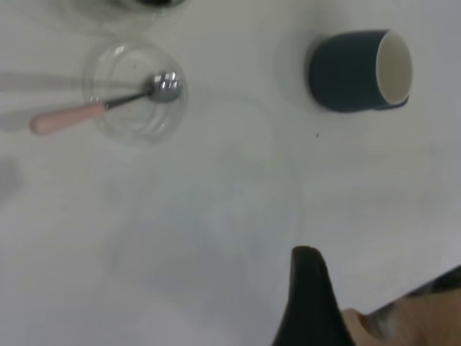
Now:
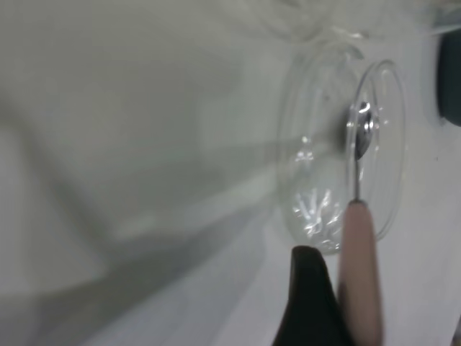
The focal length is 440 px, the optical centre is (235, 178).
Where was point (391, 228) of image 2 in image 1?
[238, 171]
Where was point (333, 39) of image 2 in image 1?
[148, 41]
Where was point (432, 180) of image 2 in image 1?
[312, 153]
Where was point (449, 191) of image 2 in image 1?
[352, 169]
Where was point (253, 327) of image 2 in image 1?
[69, 178]
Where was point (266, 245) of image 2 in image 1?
[81, 139]
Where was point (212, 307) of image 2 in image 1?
[34, 155]
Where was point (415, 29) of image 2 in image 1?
[270, 40]
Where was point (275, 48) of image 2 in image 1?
[88, 42]
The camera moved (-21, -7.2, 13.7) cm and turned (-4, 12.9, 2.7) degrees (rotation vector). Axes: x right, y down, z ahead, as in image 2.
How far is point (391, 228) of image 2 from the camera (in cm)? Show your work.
Same point in image 1: (238, 171)
Lens distortion: small
Corrected for the turn = (238, 171) rotated by (4, -12.9, -2.7) degrees = (136, 142)
Disparity in x = 136 − 391 = -255 px
Pixels from centre = 136 − 235 = -99 px
Depth = (focal length × move right − pixels from centre × move ahead) / disparity = (440 × (-21) − (-99) × 13.7) / (-255) = (-9240 − (-1356.3)) / (-255) = -7883.7 / (-255) = 30.9 cm
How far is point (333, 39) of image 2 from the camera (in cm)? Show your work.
Same point in image 1: (148, 41)
Lens distortion: small
Corrected for the turn = (148, 41) rotated by (4, -12.9, -2.7) degrees = (26, 1)
Disparity in x = 26 − 333 = -307 px
Pixels from centre = 26 − 235 = -209 px
Depth = (focal length × move right − pixels from centre × move ahead) / disparity = (440 × (-21) − (-209) × 13.7) / (-307) = (-9240 − (-2863.3)) / (-307) = -6376.7 / (-307) = 20.8 cm
